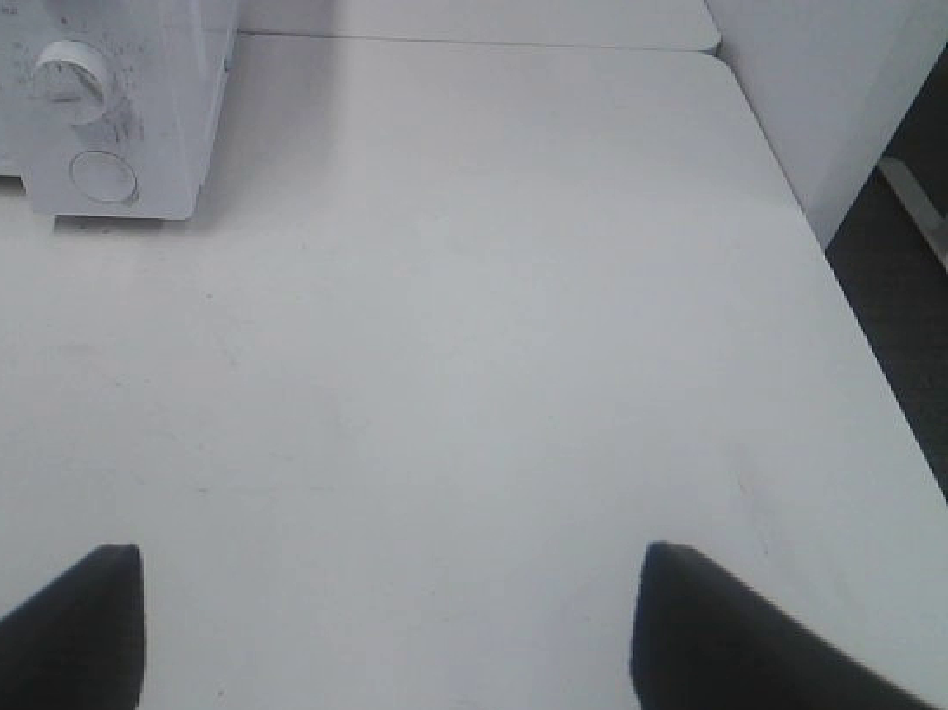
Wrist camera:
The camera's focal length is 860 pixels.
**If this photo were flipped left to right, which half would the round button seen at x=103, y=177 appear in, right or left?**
right

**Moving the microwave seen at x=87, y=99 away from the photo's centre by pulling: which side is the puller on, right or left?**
left

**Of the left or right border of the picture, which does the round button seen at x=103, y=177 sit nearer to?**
left

